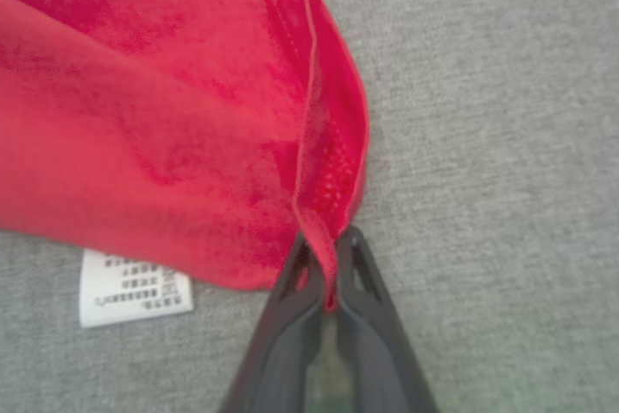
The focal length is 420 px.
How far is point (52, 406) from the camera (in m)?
0.090
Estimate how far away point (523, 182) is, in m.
0.098
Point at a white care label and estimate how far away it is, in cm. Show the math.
Position in the image: (136, 299)
Edge pixels: (78, 289), (192, 289)
Span in pixels = 192 - 78 = 114 px
Actual span: about 2.7 cm
Distance from the camera = focal length * actual span / span in pixels = 420 * 2.7 / 114 = 9.9 cm
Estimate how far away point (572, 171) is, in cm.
9.8
